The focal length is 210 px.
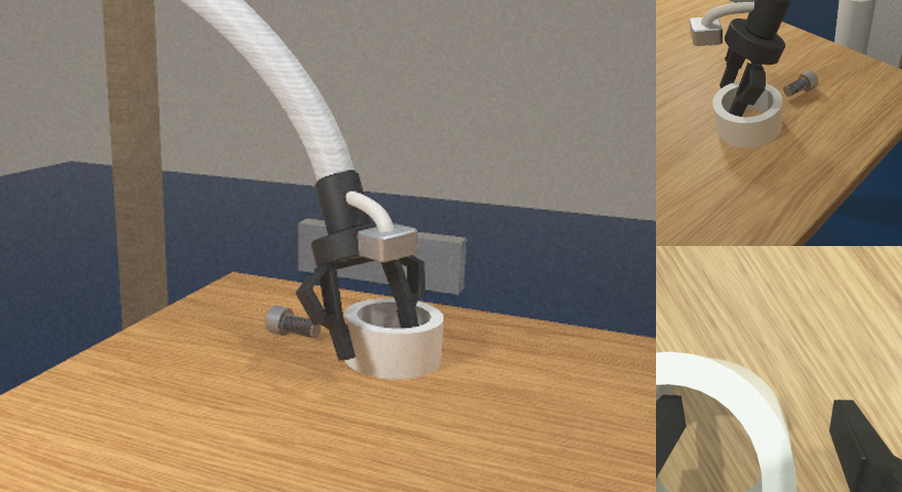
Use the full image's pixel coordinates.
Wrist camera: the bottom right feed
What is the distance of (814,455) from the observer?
127 millimetres

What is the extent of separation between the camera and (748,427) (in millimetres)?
79

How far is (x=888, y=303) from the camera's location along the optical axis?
12.8cm

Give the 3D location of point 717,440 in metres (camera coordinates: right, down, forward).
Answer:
(-0.038, 0.043, 0.127)

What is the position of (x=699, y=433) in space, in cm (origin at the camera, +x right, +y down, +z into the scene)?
(-4.9, 3.9, 12.7)

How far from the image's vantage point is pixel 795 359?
0.13 metres

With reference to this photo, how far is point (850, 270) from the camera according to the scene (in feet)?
0.42

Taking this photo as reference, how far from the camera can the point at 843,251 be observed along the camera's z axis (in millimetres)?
128

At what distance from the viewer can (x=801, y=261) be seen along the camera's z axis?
12.8cm

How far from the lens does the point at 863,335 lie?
12.8cm

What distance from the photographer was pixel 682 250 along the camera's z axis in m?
0.13
